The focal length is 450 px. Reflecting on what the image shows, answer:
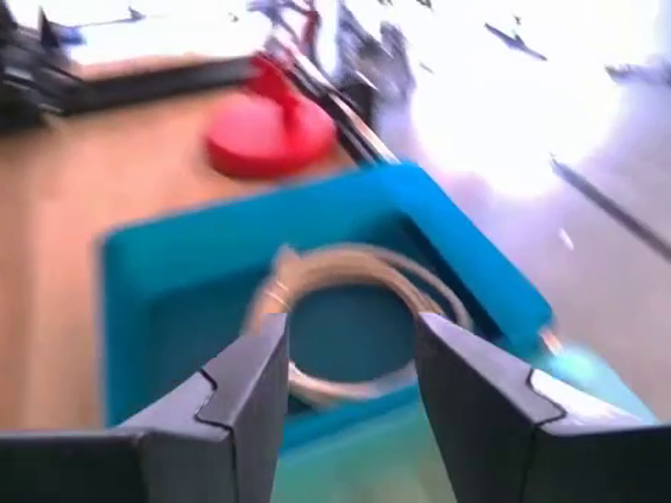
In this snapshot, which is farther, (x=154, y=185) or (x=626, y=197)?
(x=626, y=197)

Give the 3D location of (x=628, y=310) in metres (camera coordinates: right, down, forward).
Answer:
(0.914, 0.186, 1.448)

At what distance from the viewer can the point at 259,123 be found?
0.50m

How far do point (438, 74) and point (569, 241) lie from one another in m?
1.43

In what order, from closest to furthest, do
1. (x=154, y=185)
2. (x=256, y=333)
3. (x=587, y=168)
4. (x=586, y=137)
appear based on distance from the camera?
(x=256, y=333) < (x=154, y=185) < (x=587, y=168) < (x=586, y=137)

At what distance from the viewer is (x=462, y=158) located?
2.04 m

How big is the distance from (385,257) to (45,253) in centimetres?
30.2

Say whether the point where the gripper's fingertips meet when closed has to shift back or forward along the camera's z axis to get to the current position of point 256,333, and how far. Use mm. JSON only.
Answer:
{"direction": "back", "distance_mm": 18}

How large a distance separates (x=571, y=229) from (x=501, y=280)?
5.245 feet

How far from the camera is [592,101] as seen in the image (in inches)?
96.14

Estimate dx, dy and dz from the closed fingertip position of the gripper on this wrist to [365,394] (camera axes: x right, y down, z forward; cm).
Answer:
(1.2, 6.7, 16.1)

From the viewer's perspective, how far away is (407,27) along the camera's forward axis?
3.04 metres

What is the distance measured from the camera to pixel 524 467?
0.06m

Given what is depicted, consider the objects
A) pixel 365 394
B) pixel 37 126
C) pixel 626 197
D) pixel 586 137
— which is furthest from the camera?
pixel 586 137

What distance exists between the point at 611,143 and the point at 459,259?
7.223ft

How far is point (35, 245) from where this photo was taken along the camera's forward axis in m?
0.40

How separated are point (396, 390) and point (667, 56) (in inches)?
137.88

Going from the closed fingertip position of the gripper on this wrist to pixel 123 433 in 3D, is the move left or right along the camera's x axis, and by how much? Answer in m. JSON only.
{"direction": "left", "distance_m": 0.022}

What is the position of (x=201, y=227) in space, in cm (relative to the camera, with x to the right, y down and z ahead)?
(-10.3, -1.9, 34.4)

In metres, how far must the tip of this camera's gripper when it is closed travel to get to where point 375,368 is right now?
0.22

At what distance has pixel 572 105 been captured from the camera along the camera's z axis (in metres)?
2.41

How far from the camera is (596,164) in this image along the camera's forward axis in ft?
6.63

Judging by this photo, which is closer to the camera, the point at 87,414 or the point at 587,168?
the point at 87,414

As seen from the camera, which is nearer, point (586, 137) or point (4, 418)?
point (4, 418)

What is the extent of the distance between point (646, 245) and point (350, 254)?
169.9 centimetres

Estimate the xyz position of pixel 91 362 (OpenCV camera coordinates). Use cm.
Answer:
(-17.7, 8.0, 31.8)

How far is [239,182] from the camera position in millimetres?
472
